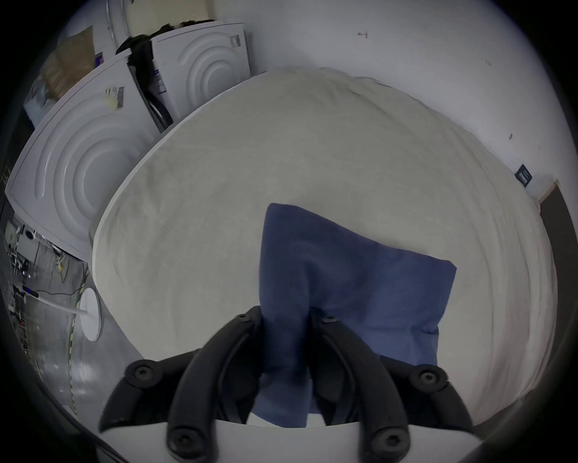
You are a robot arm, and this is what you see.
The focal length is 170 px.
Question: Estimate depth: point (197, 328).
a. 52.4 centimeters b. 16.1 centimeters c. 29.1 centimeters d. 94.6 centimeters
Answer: b

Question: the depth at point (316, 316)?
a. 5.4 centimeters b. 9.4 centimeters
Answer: b

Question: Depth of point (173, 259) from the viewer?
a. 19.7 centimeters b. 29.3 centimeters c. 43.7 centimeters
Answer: a

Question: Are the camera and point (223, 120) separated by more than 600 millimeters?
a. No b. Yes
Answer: a

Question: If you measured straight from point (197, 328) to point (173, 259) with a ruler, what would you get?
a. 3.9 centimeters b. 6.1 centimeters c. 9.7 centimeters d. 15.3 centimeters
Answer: c

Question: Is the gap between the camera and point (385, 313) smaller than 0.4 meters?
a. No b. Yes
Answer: b

